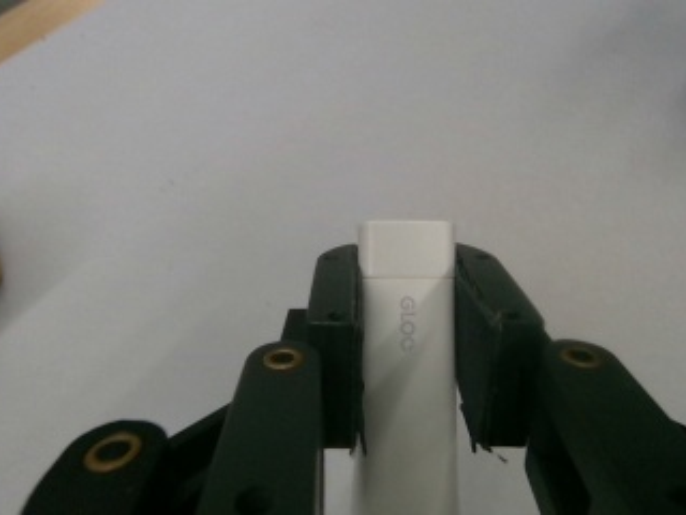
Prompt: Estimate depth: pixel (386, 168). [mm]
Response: 242

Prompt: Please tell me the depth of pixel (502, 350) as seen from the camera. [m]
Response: 0.074

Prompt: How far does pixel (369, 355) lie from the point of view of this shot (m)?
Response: 0.090

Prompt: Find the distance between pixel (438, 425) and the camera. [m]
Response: 0.087

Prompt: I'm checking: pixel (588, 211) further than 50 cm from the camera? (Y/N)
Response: N.

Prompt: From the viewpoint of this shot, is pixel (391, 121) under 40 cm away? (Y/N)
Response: Y.

